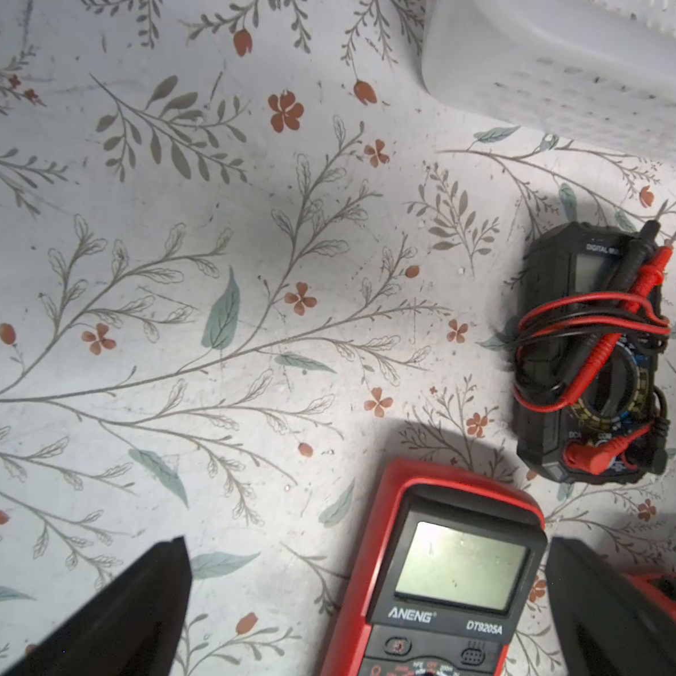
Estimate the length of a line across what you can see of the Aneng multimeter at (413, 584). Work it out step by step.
Actual size ≈ 8.6 cm
Endpoints: (354, 566), (519, 617)
Apparent size = sqrt((519 - 354)^2 + (617 - 566)^2) = 173 px
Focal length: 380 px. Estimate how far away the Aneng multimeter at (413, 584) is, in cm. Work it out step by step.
Depth = focal length * actual size / apparent size = 380 * 8.6 / 173 = 18.9 cm
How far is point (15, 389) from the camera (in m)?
0.16
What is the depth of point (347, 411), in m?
0.19
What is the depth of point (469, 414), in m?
0.21
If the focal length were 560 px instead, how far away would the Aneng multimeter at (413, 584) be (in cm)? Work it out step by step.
Depth = focal length * actual size / apparent size = 560 * 8.6 / 173 = 27.8 cm
